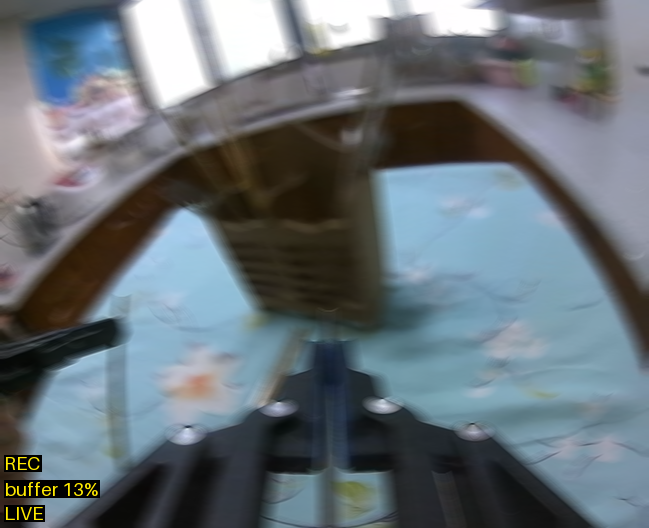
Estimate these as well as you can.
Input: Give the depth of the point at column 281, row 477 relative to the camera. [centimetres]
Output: About 18.1 cm.
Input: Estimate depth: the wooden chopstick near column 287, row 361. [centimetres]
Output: About 26.8 cm.
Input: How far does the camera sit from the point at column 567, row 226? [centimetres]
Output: About 31.0 cm.
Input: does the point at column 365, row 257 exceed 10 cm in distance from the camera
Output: Yep.
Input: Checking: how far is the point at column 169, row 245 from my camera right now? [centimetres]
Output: About 54.4 cm.
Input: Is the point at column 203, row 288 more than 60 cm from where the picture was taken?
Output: Nope.
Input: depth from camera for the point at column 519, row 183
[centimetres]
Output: About 41.8 cm.
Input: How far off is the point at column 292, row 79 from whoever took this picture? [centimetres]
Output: About 152.6 cm.
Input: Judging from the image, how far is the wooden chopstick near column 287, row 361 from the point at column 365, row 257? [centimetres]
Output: About 12.1 cm.
